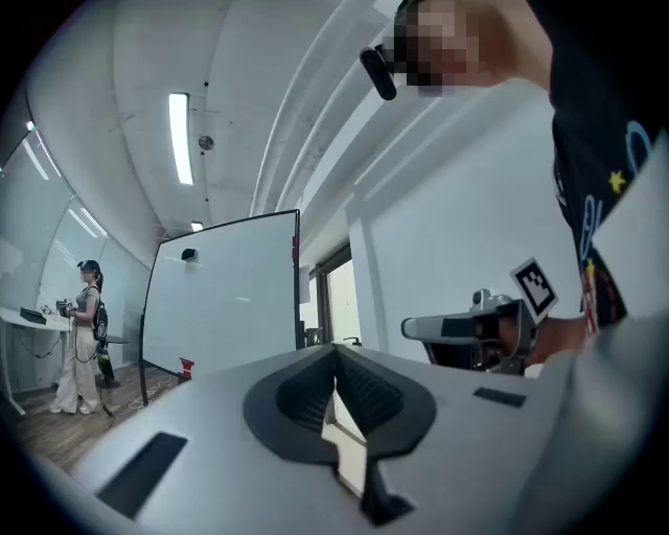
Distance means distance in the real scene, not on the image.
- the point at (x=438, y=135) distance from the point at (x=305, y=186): 0.8 m
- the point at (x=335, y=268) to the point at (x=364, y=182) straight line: 0.8 m
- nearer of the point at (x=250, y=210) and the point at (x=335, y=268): The point at (x=335, y=268)
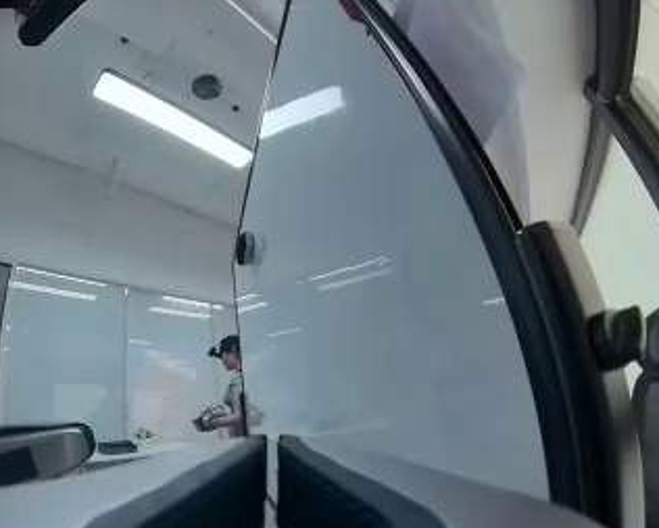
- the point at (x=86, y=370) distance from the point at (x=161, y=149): 2.1 m
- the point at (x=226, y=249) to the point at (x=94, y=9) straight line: 2.9 m
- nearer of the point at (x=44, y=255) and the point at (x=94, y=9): The point at (x=94, y=9)
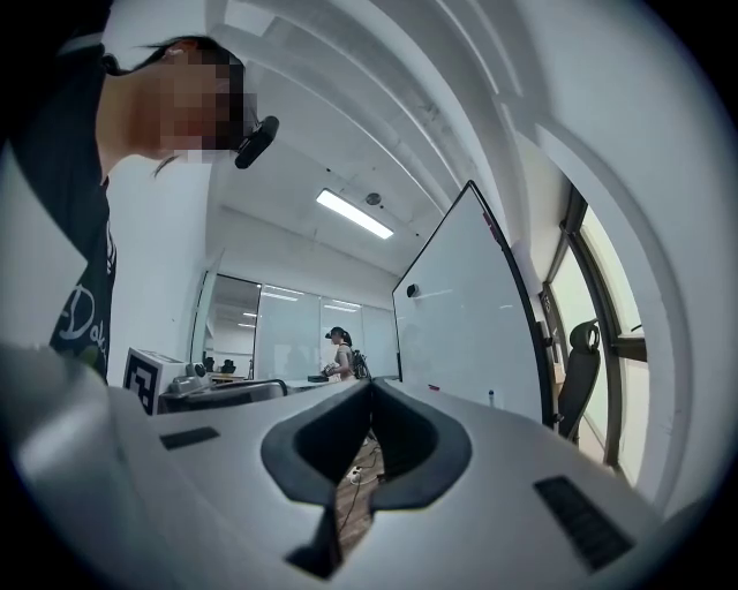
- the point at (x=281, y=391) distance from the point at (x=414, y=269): 1.1 m
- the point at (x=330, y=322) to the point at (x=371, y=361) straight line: 1.3 m
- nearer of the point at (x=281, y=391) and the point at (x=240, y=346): The point at (x=281, y=391)
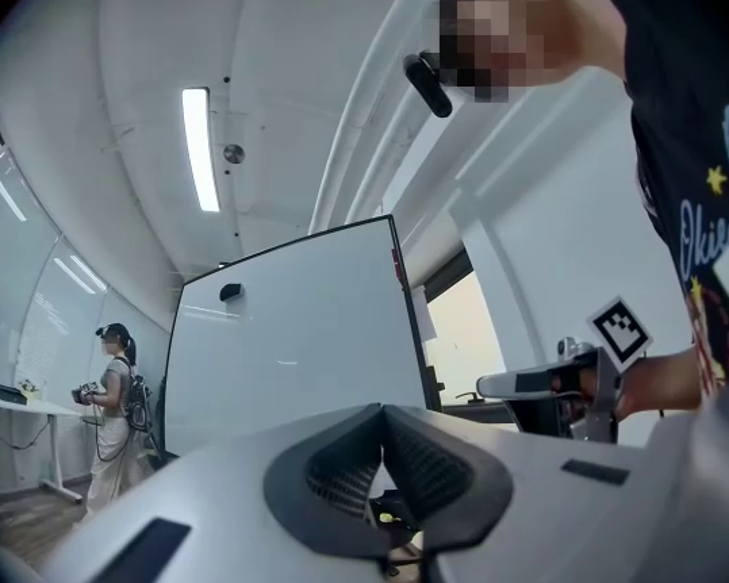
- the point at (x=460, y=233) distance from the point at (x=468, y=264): 0.3 m
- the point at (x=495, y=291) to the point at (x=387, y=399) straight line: 0.5 m
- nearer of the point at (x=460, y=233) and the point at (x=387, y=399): The point at (x=387, y=399)
